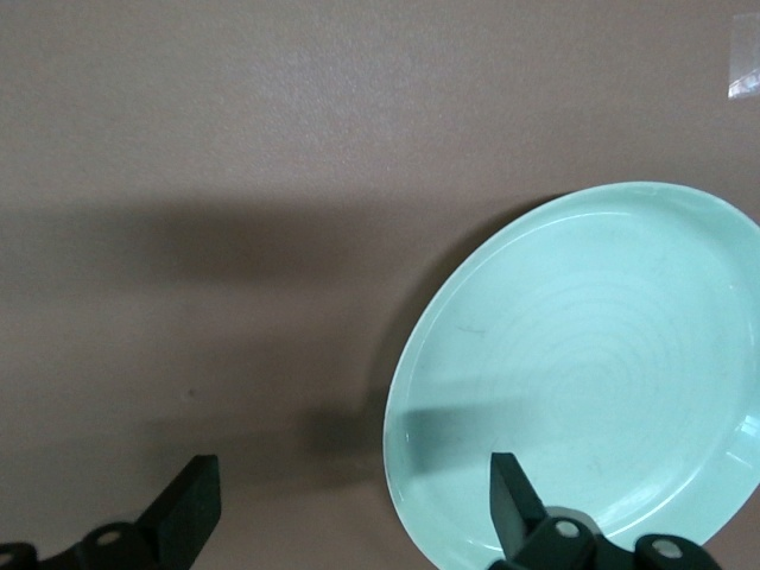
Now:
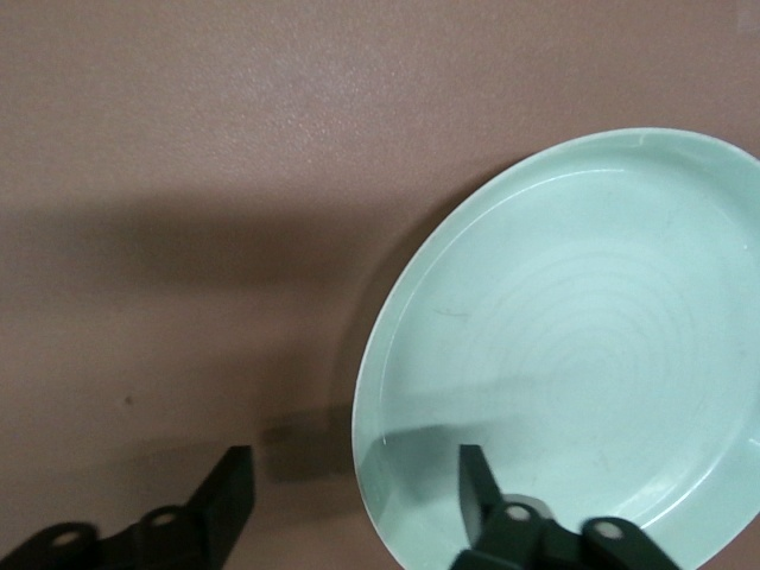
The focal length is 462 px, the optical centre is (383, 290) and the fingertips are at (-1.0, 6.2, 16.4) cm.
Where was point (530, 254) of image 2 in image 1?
[542, 282]
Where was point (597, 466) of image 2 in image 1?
[591, 470]
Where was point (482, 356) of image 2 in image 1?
[496, 367]
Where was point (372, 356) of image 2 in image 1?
[404, 365]
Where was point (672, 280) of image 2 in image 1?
[664, 309]
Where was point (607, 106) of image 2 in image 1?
[614, 157]
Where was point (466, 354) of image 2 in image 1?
[482, 364]
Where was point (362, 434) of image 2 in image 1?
[389, 430]
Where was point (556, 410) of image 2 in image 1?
[557, 417]
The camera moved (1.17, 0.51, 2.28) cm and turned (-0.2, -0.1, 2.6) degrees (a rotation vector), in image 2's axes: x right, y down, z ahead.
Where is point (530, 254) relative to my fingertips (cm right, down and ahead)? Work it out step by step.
In image 1: (542, 282)
Lens distortion: small
With the camera's turn undone = (542, 282) rotated by (0.2, 0.1, -2.6) degrees = (542, 273)
Parallax in y = 273 - 254 = 19 px
Pixels from centre = 273 - 290 = -17 px
Depth = (focal length × move down - pixels from centre × move ahead) / parallax = (462 × 0.51 - (-17) × 2.28) / 19 = (235.62 - (-38.76)) / 19 = 274.38 / 19 = 14.4 cm
Right of the camera = (x - centre x) × depth / focal length = (530 - 383) × 14.4 / 462 = 4.6 cm
Down from the camera = (y - centre y) × depth / focal length = (254 - 290) × 14.4 / 462 = -1.1 cm
Offset = (right, down, depth) - fingertips = (4.6, -1.1, 14.4) - (-1.0, 6.2, 16.4) = (5.6, -7.3, -2.0) cm
Between the fingers? no
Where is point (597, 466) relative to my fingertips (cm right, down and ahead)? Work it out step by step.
In image 1: (591, 470)
Lens distortion: small
With the camera's turn undone = (591, 470) rotated by (0.2, 0.1, -2.6) degrees = (600, 459)
Parallax in y = 459 - 466 = -7 px, too small to triangulate
Estimated depth ≈ 18.3 cm
Right of the camera = (x - centre x) × depth / focal length = (597 - 383) × 18.3 / 462 = 8.5 cm
Down from the camera = (y - centre y) × depth / focal length = (466 - 290) × 18.3 / 462 = 7.0 cm
Offset = (right, down, depth) - fingertips = (8.5, 7.0, 18.3) - (-1.0, 6.2, 16.4) = (9.5, 0.8, 1.9) cm
Between the fingers? no
